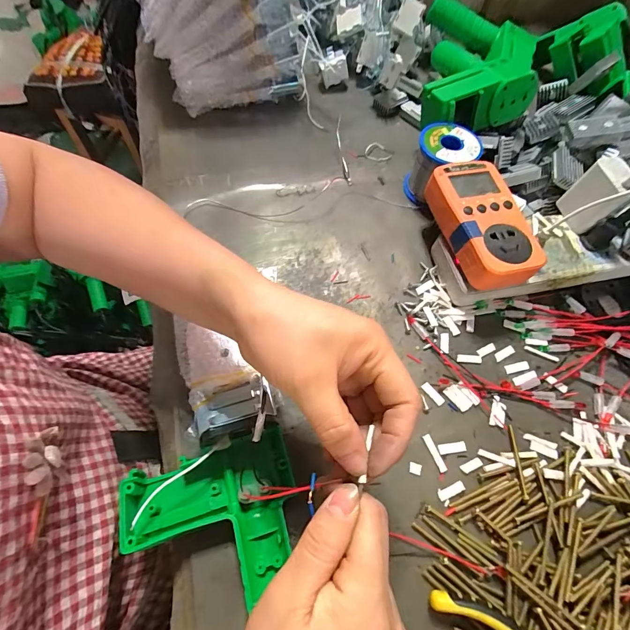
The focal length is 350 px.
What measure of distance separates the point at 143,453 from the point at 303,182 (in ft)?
1.062

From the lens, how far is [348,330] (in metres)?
0.181

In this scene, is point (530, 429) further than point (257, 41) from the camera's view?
No

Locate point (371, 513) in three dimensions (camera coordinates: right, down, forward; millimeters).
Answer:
(27, 94, 164)

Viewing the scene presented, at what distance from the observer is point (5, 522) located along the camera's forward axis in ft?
0.533

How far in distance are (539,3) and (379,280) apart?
646 mm

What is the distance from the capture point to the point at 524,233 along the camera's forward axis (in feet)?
1.001

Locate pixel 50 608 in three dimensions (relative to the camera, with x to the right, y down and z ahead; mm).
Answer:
(-156, 174, 204)

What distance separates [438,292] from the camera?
34.7 centimetres

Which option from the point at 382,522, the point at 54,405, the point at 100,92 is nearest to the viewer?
the point at 382,522

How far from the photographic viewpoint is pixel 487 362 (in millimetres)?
323

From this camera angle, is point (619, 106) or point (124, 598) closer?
point (124, 598)

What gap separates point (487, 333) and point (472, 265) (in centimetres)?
7.5

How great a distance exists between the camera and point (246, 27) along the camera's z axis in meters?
0.388

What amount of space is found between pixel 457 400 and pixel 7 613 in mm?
310

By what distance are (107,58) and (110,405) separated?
60.3 cm

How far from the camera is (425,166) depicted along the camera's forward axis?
1.233 ft

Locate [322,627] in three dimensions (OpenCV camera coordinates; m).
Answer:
(0.003, 0.125, 0.138)

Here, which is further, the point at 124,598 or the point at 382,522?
the point at 124,598

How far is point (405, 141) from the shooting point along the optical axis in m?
0.450

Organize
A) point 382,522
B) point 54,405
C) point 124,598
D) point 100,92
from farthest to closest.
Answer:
point 100,92 > point 124,598 > point 54,405 > point 382,522

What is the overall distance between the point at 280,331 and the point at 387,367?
2.29 inches

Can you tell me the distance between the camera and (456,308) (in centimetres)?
34.1
